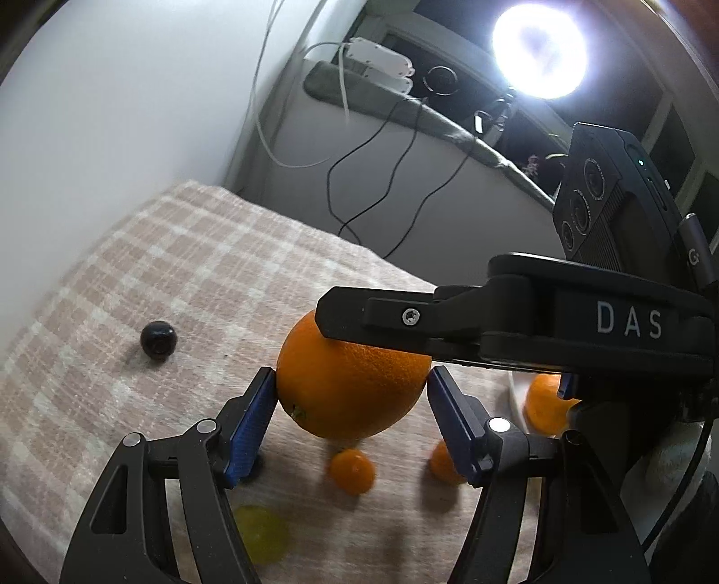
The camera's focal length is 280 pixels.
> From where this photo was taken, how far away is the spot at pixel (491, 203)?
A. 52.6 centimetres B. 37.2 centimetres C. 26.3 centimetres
A.
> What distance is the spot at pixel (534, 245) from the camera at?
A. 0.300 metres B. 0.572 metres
B.
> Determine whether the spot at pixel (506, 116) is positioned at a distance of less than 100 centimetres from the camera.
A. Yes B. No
A.
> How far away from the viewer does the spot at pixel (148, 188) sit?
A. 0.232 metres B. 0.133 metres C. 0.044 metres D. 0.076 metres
A.
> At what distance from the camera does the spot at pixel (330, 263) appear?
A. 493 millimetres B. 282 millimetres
B.
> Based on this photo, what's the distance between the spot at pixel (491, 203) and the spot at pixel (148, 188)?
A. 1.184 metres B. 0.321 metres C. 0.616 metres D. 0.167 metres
C.
